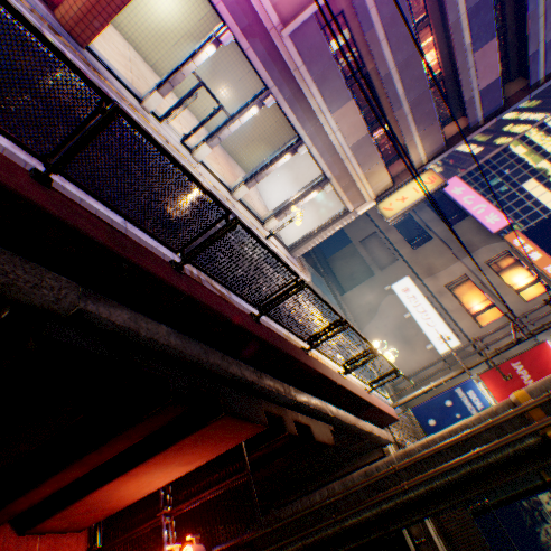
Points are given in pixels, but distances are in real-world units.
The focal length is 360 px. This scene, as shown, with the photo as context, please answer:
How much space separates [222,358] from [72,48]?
10479mm

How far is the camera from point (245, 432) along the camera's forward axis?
7698 millimetres

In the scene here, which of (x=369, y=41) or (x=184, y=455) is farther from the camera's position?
(x=369, y=41)

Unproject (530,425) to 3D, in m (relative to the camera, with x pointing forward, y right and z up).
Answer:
(11.35, 7.48, -4.38)

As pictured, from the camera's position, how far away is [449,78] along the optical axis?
57.9ft

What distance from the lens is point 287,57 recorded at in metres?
13.2

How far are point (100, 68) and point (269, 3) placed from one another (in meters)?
6.15

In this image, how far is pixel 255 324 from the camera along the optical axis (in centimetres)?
728

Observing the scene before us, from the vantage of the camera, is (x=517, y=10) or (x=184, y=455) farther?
(x=517, y=10)

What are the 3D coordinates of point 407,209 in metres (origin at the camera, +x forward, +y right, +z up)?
(18.84, 6.74, 3.44)

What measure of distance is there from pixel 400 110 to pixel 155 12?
12889 mm

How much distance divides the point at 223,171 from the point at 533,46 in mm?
15389

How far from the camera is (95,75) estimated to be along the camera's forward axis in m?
10.7

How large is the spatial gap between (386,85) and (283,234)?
996cm

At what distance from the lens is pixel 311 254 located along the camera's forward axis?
31.7 meters

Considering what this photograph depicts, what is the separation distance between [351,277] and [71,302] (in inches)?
1299

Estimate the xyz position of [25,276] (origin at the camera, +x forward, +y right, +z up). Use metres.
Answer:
(4.04, -2.95, 0.00)

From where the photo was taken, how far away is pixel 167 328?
19.5 ft

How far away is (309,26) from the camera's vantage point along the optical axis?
1264 cm

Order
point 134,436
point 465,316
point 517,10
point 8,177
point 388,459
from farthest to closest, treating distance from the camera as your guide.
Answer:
1. point 465,316
2. point 517,10
3. point 388,459
4. point 134,436
5. point 8,177

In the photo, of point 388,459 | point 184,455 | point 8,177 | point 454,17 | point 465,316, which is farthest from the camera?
point 465,316

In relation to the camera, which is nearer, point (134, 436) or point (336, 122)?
point (134, 436)

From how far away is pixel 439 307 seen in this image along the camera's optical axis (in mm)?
25934
